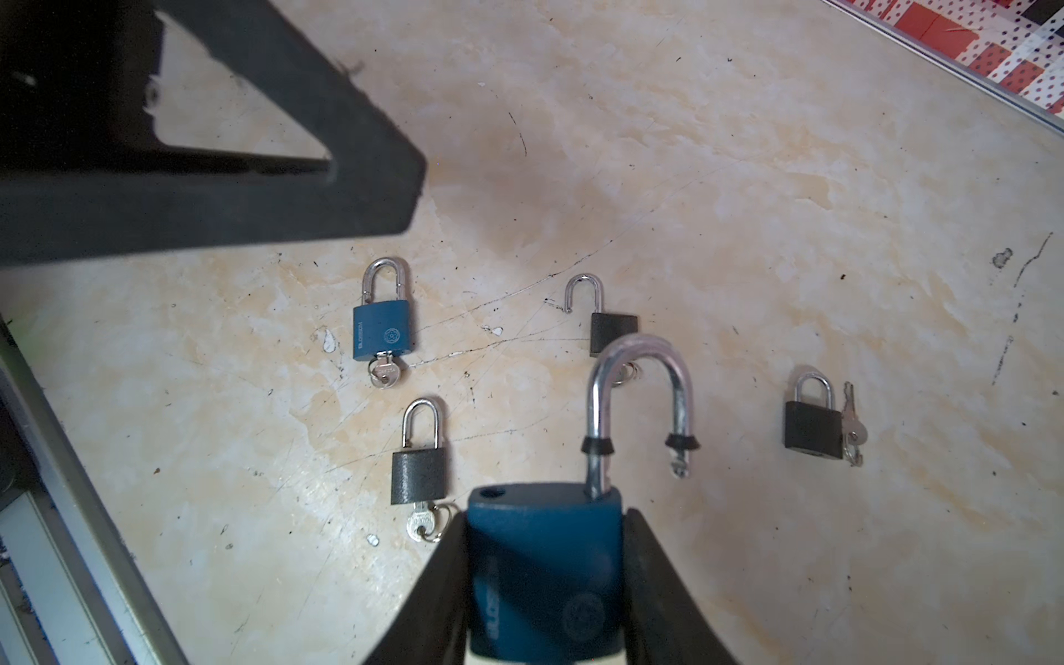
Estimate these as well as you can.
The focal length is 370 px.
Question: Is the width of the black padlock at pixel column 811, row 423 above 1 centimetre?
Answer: Yes.

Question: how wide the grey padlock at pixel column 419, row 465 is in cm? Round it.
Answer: 3 centimetres.

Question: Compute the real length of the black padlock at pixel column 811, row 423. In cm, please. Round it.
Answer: 5 centimetres.

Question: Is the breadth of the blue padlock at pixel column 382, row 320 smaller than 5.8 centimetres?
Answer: Yes.

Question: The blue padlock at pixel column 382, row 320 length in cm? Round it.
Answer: 9 centimetres.

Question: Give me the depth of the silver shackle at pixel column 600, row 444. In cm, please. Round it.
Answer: 9 centimetres.

